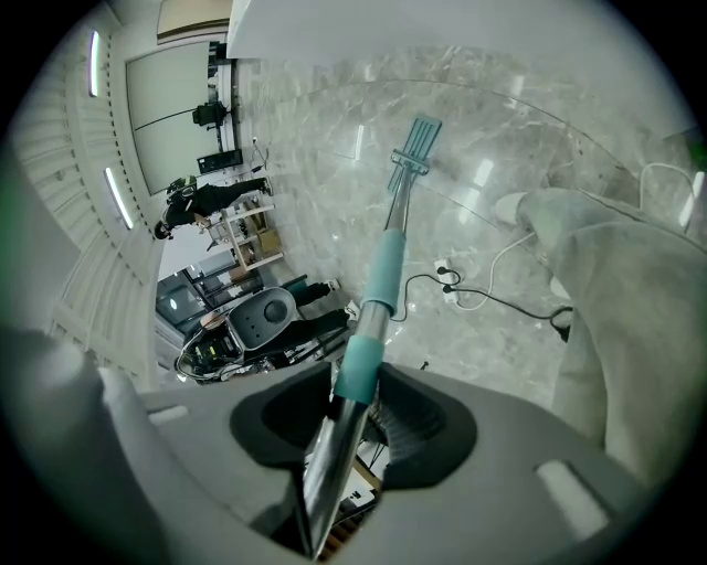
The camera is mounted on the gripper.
Question: Give the depth of the spot at (440, 298) relative to the camera. Answer in centimeters. Tell me briefly.
Answer: The spot at (440, 298) sits 73.6 centimeters from the camera.

Question: How far into the scene is the spot at (345, 258), counting from the camera in centimeters? Answer in a sentence.
Answer: The distance from the camera to the spot at (345, 258) is 125.7 centimeters.

Question: From this vantage point, how far off is the spot at (234, 258) in centimeters? Answer in a sentence.
Answer: From the lens, the spot at (234, 258) is about 515.4 centimeters away.

Question: Which one is closer to the lens, the short teal sleeve near (359, 370) or the spot at (454, 181), in this image? Answer in a sentence.
Answer: From the camera's viewpoint, the closer of the short teal sleeve near (359, 370) and the spot at (454, 181) is the short teal sleeve near (359, 370).

Question: Estimate depth: the spot at (348, 411). Answer in centimeters. Answer in a sentence.
Answer: The estimated depth of the spot at (348, 411) from the camera is 7.5 centimeters.

Question: What is the depth value of the spot at (254, 201) in centimeters? Answer in a sentence.
Answer: From the viewpoint of this photo, the spot at (254, 201) is 302.5 centimeters away.

Question: Work out how far the spot at (457, 359) is from the camera's viewpoint. Answer in centimeters. Answer in a sentence.
Answer: The z-distance from the camera to the spot at (457, 359) is 77.8 centimeters.

Question: How much distance lies between the spot at (348, 411) and the short teal sleeve near (359, 370), point to point in centimeters? Answer in a sentence.
Answer: The 3D distance between the spot at (348, 411) and the short teal sleeve near (359, 370) comes to 2.4 centimeters.

